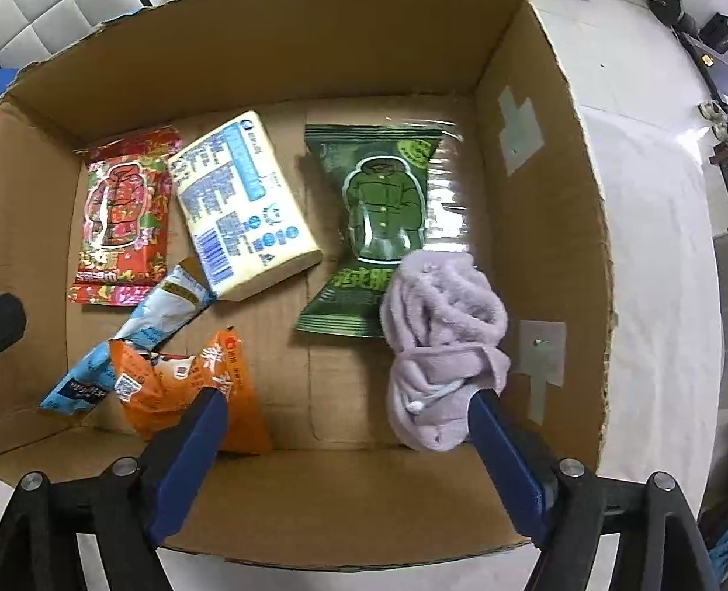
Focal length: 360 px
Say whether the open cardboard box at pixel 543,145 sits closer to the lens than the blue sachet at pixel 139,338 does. Yep.
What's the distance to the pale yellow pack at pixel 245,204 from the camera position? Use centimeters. Roughly 17.2 centimeters.
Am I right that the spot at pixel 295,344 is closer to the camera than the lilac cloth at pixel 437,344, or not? Nope.
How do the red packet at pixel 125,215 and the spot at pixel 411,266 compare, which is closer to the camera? The spot at pixel 411,266, by the look of it.
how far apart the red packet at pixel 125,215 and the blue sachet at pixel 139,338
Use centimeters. 7.9 centimeters
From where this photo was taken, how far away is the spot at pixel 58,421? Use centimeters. Around 18.2 centimeters.
